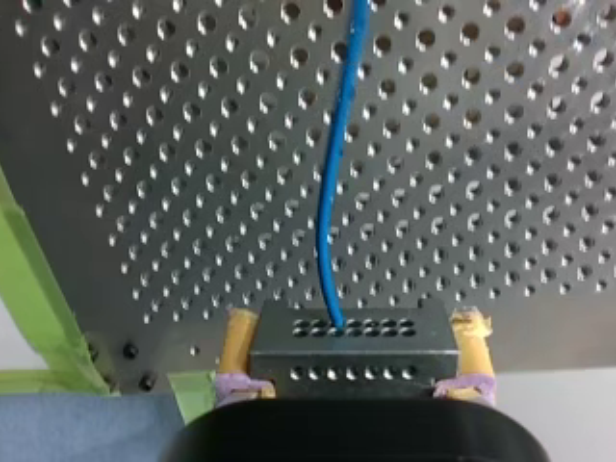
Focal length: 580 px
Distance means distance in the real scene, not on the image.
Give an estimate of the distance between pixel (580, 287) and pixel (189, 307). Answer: About 24.0 cm, straight-line.
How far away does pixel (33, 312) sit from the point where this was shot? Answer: Maybe 39.3 cm.
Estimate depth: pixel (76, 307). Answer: 38.6 cm, roughly.
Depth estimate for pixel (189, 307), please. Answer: Close to 37.4 cm.
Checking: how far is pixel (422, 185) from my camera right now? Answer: It's 31.0 cm away.
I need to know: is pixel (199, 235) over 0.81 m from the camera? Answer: no
